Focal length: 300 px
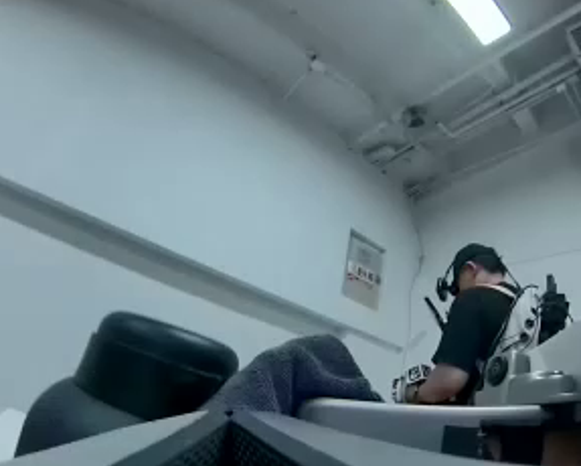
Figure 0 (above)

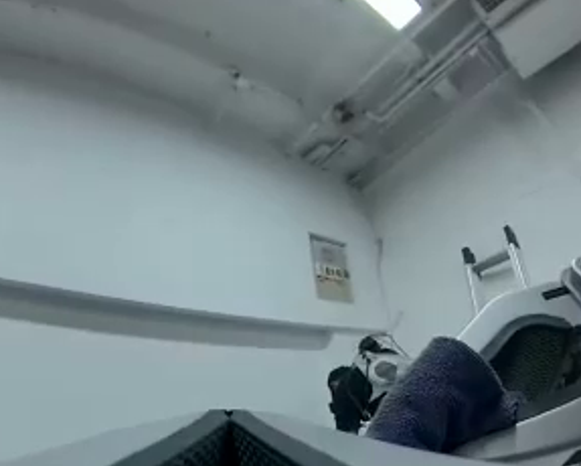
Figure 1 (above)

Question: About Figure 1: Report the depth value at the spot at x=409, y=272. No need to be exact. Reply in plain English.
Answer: The spot at x=409, y=272 sits 2.9m from the camera.

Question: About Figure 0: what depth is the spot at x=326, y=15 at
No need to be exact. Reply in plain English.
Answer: The depth at the spot at x=326, y=15 is 2.0m.

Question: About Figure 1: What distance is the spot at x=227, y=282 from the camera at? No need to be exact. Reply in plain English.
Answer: Relative to the camera, the spot at x=227, y=282 sits at a depth of 1.9m.

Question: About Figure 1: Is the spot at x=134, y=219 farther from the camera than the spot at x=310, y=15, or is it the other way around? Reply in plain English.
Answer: Between the spot at x=134, y=219 and the spot at x=310, y=15, the object deeper in the scene is the spot at x=310, y=15.

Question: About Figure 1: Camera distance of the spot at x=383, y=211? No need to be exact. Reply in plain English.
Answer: Measured from the camera, the spot at x=383, y=211 is 3.3m away.

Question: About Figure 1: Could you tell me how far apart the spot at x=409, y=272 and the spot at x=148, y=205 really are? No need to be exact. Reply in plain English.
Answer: The distance separating the spot at x=409, y=272 and the spot at x=148, y=205 is roughly 2.4m.

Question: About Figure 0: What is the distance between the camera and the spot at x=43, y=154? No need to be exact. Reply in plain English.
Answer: In camera coordinates, the spot at x=43, y=154 has a depth of 1.3m.

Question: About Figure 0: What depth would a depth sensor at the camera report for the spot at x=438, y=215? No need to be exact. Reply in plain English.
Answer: Along the camera's viewing axis, the spot at x=438, y=215 is 3.1m out.

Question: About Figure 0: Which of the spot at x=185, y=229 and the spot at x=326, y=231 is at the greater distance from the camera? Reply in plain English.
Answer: Between the spot at x=185, y=229 and the spot at x=326, y=231, the greater distance from the camera belongs to the spot at x=326, y=231.

